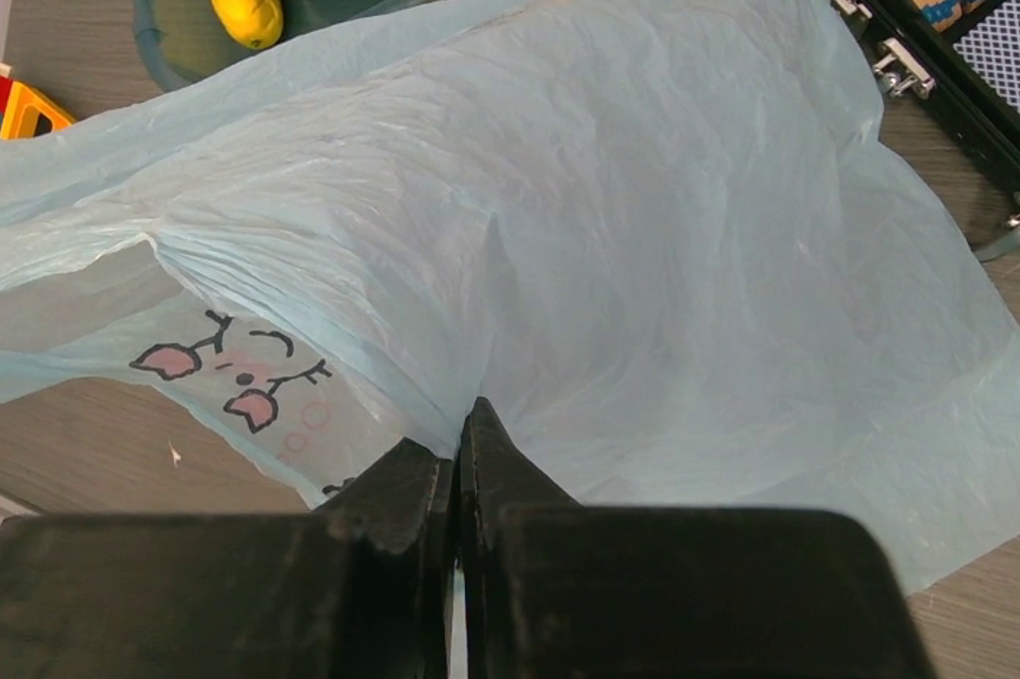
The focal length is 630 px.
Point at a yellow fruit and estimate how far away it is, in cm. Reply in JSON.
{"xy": [255, 13], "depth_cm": 45.7}
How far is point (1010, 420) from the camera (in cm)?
29.2
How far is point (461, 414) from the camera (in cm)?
12.5
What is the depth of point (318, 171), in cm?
14.3
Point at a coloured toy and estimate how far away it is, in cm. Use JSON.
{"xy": [12, 113], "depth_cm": 56.1}
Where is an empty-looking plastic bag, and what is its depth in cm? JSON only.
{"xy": [754, 301], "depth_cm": 26.2}
